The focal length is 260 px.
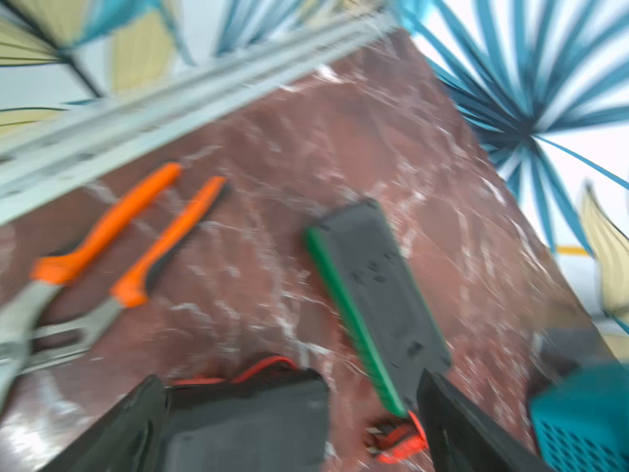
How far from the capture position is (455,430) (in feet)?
0.260

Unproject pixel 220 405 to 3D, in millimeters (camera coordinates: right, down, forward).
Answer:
(-55, 92, 150)

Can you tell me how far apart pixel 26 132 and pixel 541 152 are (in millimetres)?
645

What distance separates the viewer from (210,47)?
28.5 centimetres

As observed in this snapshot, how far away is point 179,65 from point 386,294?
306mm

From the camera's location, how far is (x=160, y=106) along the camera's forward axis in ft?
0.788

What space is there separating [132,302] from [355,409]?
0.670 feet

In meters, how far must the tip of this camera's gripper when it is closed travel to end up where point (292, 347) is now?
0.138

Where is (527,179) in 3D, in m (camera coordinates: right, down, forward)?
(0.357, -0.089, 0.478)

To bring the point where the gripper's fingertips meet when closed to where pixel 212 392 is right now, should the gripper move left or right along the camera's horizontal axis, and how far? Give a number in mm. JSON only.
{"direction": "left", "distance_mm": 54}

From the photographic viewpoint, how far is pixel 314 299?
248 mm

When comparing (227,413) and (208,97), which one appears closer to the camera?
(227,413)

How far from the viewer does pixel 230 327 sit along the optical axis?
20.5cm

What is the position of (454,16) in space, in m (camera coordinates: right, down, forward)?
(0.209, -0.309, 0.416)

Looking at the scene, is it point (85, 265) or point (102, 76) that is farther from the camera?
point (102, 76)

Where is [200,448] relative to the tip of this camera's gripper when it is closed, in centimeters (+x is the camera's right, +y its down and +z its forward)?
(-5.3, 5.7, 4.2)

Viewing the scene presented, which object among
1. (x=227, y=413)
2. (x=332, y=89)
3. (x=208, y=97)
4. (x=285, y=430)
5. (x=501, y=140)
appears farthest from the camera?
(x=501, y=140)

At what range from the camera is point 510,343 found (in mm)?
379

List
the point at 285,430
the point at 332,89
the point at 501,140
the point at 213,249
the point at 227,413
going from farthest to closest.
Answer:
1. the point at 501,140
2. the point at 332,89
3. the point at 213,249
4. the point at 285,430
5. the point at 227,413

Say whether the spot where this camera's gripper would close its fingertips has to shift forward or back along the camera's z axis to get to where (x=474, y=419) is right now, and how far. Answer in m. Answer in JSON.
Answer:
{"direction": "back", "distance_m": 0.022}

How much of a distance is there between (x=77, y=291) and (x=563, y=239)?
674 mm

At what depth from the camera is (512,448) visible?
0.215 ft

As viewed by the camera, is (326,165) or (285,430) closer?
(285,430)

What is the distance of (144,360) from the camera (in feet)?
0.566

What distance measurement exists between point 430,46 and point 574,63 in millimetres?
187

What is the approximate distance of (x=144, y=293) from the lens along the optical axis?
0.166 metres

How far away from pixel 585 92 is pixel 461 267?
0.275m
